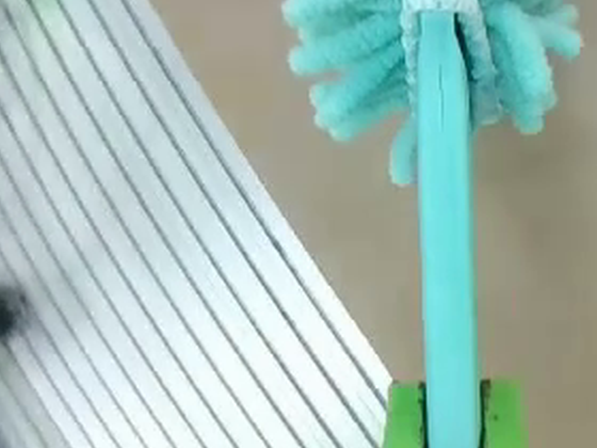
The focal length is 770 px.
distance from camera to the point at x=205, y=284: 69.0 cm
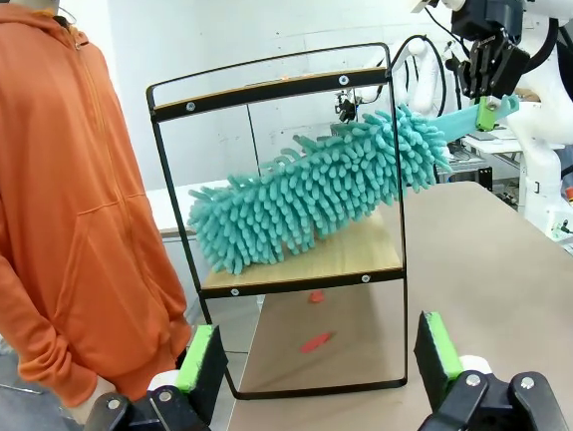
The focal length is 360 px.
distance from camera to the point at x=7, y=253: 35.4 cm
